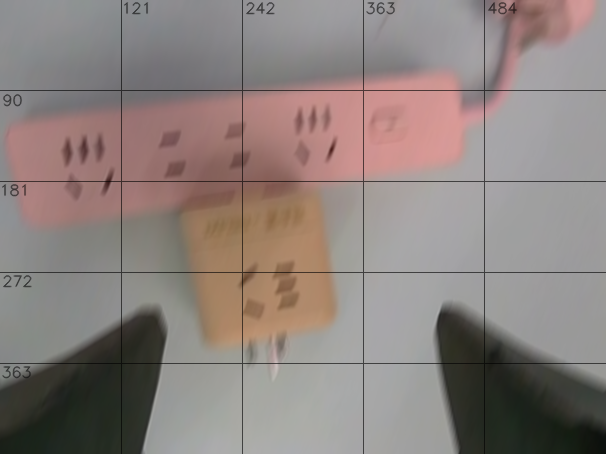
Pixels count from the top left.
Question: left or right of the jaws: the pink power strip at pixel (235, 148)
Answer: left

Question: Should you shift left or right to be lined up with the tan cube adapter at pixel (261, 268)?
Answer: left

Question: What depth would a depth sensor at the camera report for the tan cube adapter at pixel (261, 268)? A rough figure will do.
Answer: about 9 inches

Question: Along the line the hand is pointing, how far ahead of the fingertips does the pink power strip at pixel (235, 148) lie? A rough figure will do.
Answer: about 4 inches

